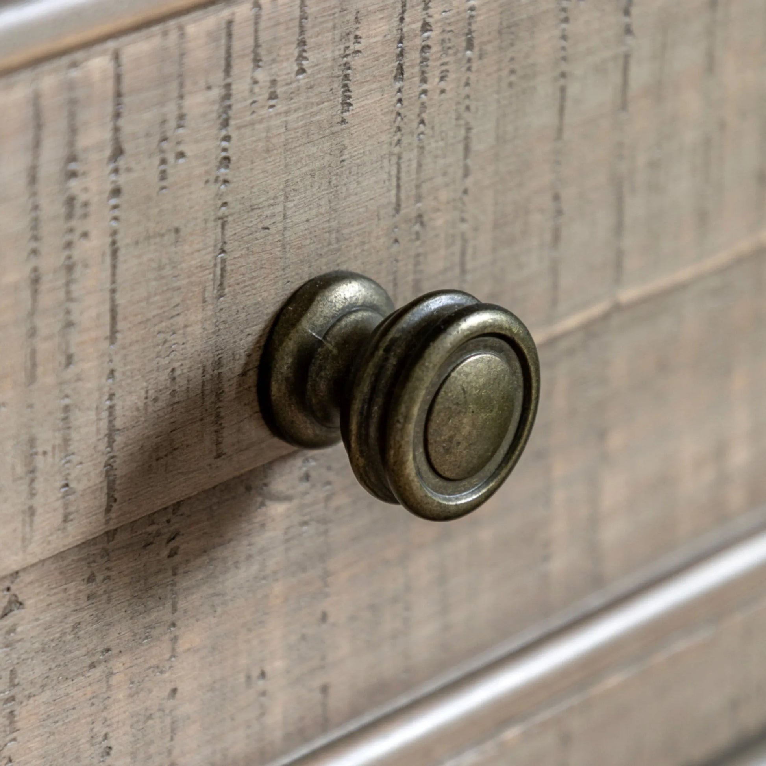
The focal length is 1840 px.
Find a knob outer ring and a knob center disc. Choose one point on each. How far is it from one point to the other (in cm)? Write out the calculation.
Knob outer ring: at (416, 401), depth ≈ 25.0 cm
Knob center disc: at (471, 416), depth ≈ 26.0 cm
Gap in the image plane ≈ 0.8 cm
Depth gap = 26.0 − 25.0 = 1.0 cm
Straight-line distance = √(gap in the image plane² + depth gap²) = √(0.8² + 1.0²) = 1.3 cm
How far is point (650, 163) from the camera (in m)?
0.317
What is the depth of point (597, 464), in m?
0.341
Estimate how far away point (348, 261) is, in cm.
27.6
